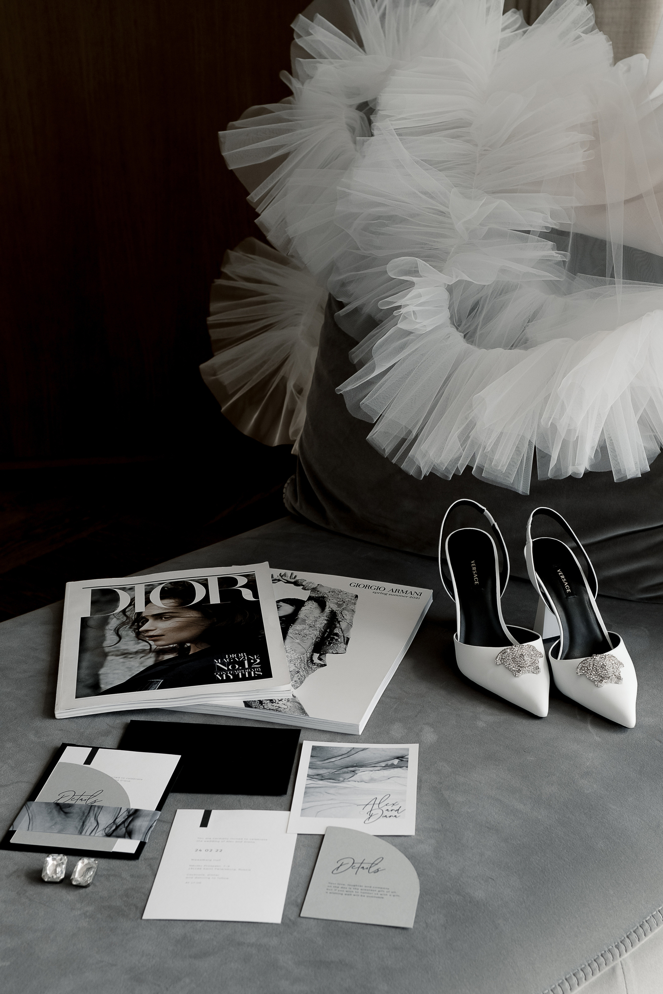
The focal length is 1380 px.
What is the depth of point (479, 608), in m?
1.406
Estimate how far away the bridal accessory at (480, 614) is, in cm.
144.7
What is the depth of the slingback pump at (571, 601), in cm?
142.1
